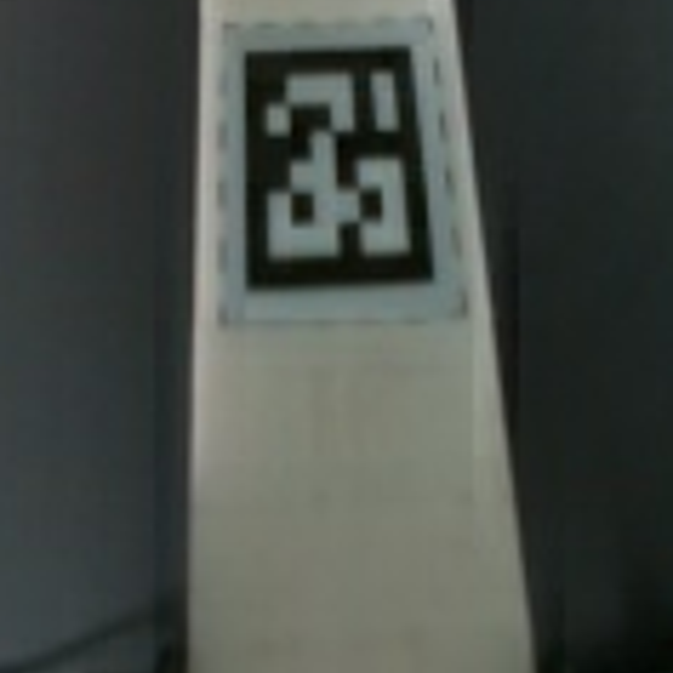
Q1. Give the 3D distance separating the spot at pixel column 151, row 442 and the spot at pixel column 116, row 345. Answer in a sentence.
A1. Taking depth into account, the spot at pixel column 151, row 442 and the spot at pixel column 116, row 345 are 3.6 cm apart.

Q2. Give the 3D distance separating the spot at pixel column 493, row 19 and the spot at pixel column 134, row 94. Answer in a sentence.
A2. Taking depth into account, the spot at pixel column 493, row 19 and the spot at pixel column 134, row 94 are 12.3 cm apart.

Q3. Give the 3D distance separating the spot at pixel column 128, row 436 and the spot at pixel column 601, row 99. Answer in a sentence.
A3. Taking depth into account, the spot at pixel column 128, row 436 and the spot at pixel column 601, row 99 are 20.4 cm apart.

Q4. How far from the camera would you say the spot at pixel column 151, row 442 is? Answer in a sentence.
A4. The distance between the camera and the spot at pixel column 151, row 442 comes out to 38.3 cm.

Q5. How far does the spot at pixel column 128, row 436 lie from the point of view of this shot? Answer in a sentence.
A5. The photo places the spot at pixel column 128, row 436 at a depth of 38.1 cm.

